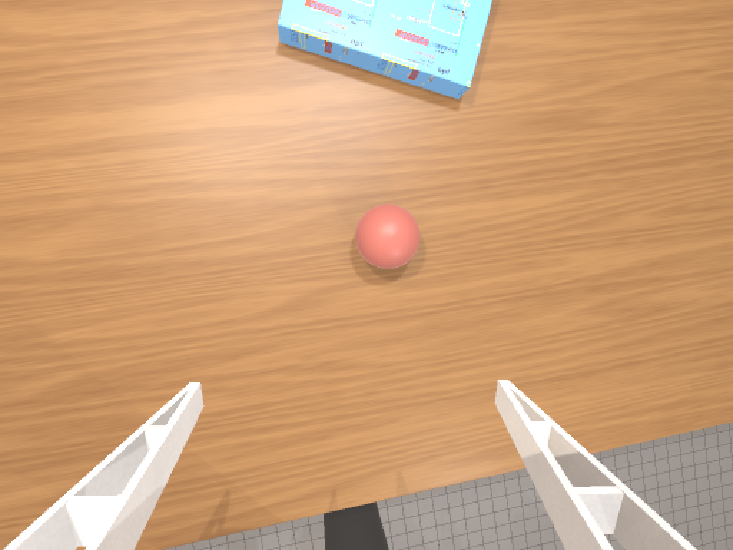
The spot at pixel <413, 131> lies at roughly 47.8 centimeters from the camera.
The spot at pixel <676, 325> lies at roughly 53.5 centimeters from the camera.
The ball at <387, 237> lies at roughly 41.4 centimeters from the camera.
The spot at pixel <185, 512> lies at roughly 46.9 centimeters from the camera.
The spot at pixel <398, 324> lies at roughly 48.9 centimeters from the camera.
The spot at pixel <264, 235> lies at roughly 46.3 centimeters from the camera.
